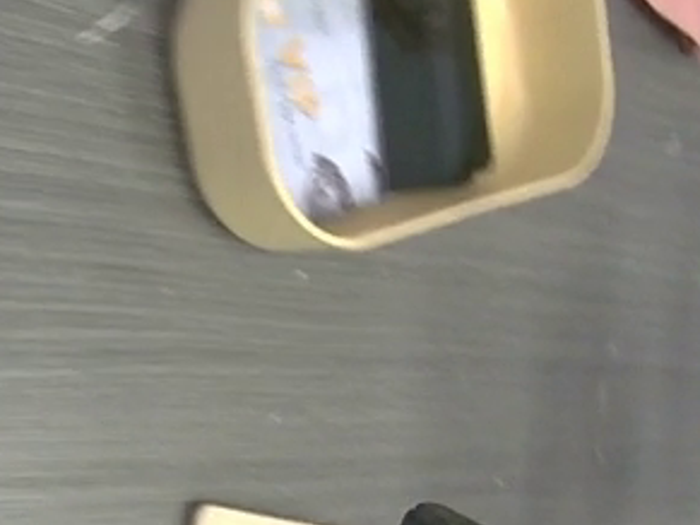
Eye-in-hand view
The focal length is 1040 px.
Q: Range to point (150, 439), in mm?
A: Approximately 332 millimetres.
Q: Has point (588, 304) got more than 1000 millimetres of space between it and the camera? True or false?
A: false
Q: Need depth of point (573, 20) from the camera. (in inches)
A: It's about 17.7 inches away.
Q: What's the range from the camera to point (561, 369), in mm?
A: It's roughly 506 millimetres from the lens.
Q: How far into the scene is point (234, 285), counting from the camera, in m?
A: I'd estimate 0.362 metres.
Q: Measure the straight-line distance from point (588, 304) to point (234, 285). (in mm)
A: Around 218 millimetres.
